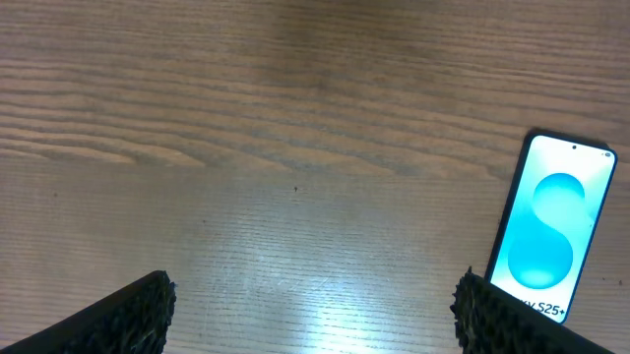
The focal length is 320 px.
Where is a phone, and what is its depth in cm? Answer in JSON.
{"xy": [565, 166], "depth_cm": 26.4}
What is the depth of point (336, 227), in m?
0.277
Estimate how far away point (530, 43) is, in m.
0.262
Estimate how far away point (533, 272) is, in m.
0.274
